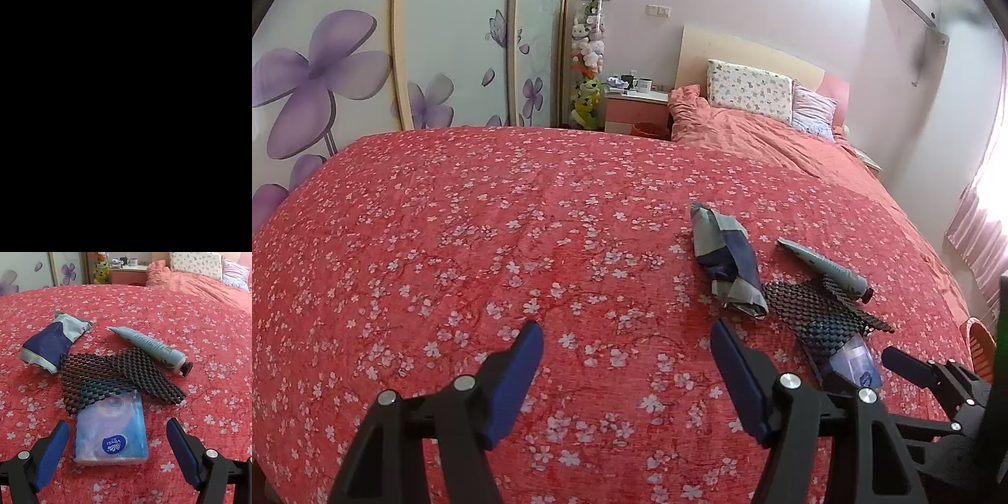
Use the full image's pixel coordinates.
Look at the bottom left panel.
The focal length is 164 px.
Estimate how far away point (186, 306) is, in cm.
28.7
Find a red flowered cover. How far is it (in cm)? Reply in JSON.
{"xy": [237, 372], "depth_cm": 17.6}
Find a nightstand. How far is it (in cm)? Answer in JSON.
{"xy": [128, 272], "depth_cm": 152.9}
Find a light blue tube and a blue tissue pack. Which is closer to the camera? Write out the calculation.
Light blue tube: pixel (150, 346), depth ≈ 17.3 cm
Blue tissue pack: pixel (112, 428), depth ≈ 11.3 cm
Comparison: 11.3 < 17.3
Closer: blue tissue pack
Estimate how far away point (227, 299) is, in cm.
103.0
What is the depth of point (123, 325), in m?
0.232
